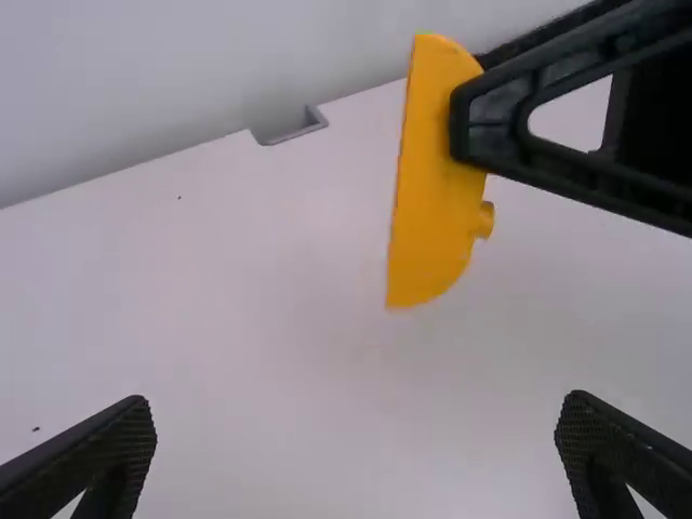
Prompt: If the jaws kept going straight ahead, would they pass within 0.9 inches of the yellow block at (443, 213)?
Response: nope

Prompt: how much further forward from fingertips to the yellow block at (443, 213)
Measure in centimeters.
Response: About 2.7 centimeters.

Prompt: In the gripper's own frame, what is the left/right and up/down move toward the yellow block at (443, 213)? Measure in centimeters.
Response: Right: 2.1 centimeters, up: 3.9 centimeters.

